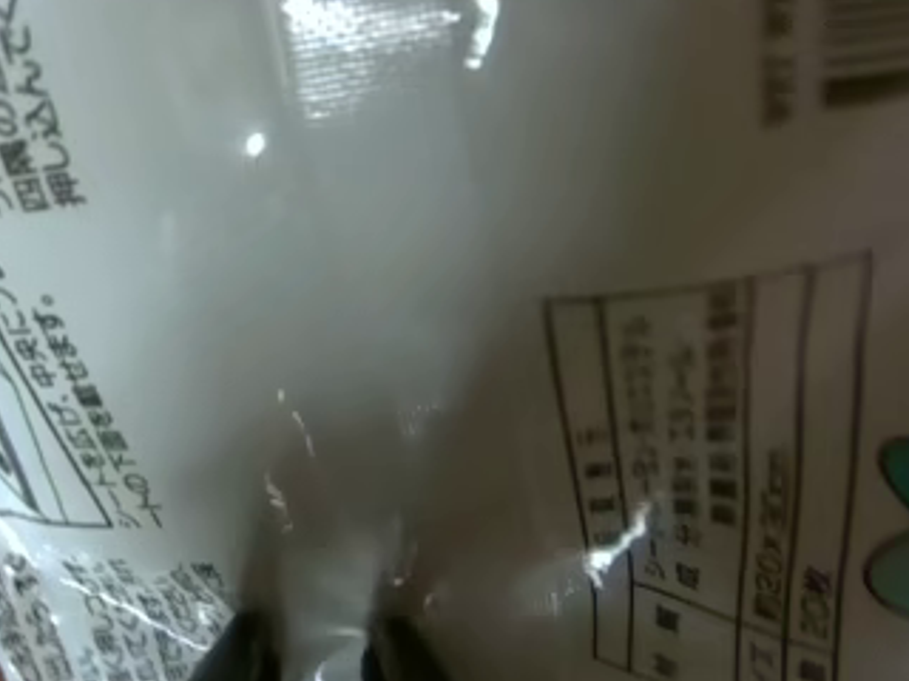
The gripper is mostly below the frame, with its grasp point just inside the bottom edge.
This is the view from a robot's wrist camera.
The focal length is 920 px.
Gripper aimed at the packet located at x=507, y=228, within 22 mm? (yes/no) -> no
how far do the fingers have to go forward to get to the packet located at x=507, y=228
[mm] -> Around 12 mm to go.
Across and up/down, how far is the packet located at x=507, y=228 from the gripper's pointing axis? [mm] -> The gripper should go 18 mm right and 43 mm up.
